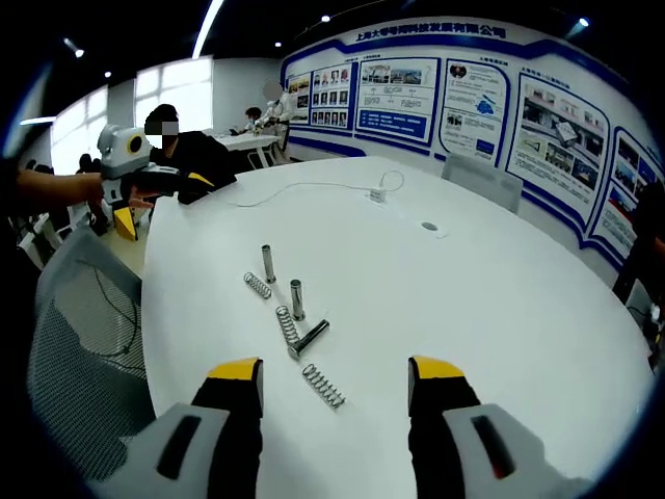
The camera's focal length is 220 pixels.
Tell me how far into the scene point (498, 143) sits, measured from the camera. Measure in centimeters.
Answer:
about 137.2 centimeters
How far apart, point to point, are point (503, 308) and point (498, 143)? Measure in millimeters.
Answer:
about 1945 millimeters
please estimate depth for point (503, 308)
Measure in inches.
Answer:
about 11.2 inches
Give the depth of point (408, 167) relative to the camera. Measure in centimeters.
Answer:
about 104.0 centimeters
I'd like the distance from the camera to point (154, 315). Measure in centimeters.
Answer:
about 22.7 centimeters
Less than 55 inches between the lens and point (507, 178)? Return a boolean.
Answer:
true
